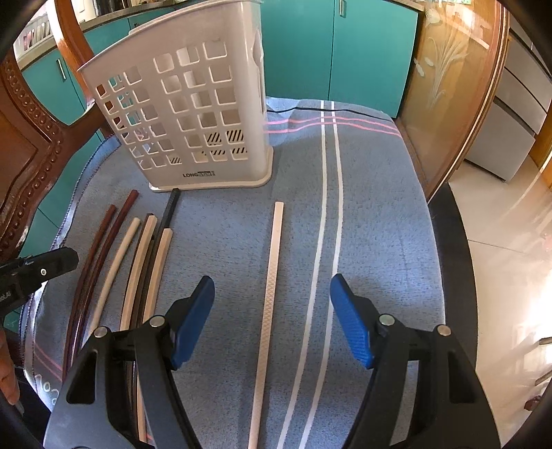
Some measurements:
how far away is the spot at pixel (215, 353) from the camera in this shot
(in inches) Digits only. 4.4
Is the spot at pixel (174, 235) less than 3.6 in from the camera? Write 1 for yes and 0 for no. 0
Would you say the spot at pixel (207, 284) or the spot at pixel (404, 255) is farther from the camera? spot at pixel (404, 255)
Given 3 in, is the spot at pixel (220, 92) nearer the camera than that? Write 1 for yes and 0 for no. 0
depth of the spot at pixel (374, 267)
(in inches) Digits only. 5.1
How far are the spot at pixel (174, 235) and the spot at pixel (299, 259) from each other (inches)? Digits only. 4.1
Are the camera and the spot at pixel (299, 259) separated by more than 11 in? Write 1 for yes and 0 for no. 0
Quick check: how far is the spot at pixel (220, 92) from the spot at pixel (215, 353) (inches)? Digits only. 6.5
